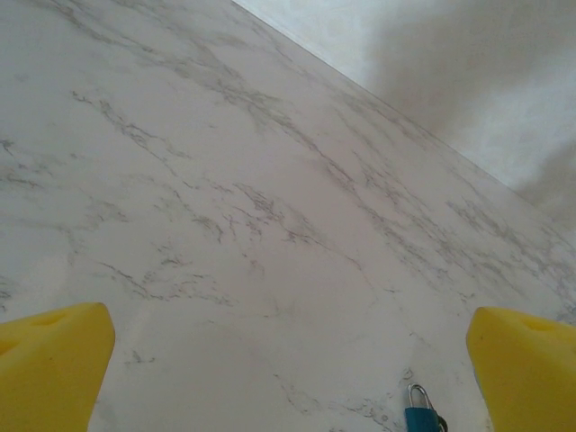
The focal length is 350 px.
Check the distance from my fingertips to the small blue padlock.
~0.207 m
